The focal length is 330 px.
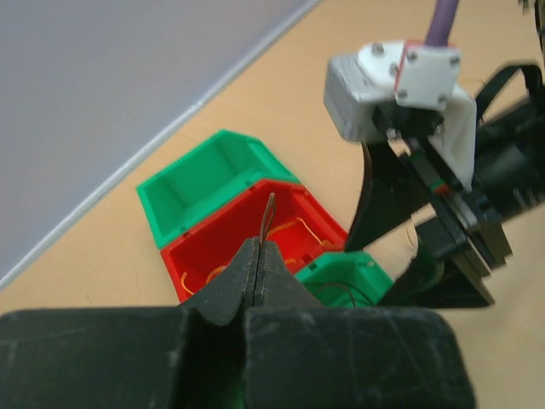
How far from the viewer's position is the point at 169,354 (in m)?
0.03

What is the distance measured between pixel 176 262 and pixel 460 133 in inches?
11.34

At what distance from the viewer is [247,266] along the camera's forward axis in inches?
4.23

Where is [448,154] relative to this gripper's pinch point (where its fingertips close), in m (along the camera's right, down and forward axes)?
(0.086, -0.042, 0.004)

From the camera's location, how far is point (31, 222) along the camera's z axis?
558 mm

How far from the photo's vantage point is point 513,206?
166mm

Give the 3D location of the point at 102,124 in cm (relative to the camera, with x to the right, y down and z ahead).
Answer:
(-29.5, -14.4, 56.6)

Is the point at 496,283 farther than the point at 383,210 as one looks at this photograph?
Yes

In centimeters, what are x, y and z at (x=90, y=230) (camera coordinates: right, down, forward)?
(-30.4, 3.5, 54.6)

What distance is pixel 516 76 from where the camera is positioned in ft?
1.43

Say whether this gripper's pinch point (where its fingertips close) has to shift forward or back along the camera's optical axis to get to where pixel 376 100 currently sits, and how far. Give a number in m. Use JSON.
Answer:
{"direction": "back", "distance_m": 0.020}

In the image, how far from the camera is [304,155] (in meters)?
0.48

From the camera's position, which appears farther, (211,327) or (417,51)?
(417,51)

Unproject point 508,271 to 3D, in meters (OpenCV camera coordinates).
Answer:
(0.221, 0.059, 0.311)

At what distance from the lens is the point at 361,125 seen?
0.14m

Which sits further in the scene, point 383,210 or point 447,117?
point 383,210

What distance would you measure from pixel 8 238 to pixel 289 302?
25.29 inches

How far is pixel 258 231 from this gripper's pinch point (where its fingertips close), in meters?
0.26

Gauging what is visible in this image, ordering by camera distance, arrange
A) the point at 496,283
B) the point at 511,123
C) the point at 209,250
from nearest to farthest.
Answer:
the point at 511,123, the point at 496,283, the point at 209,250

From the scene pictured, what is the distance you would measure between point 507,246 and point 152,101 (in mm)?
597

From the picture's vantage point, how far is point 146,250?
47.8cm

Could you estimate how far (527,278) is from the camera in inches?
11.92

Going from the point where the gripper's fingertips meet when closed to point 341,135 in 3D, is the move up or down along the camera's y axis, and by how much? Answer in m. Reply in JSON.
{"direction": "up", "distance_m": 0.049}

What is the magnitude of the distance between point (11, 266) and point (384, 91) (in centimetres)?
67.5

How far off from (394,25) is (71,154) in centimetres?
60.5

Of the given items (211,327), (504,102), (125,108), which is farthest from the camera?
(125,108)

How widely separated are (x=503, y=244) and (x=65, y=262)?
1.885 feet
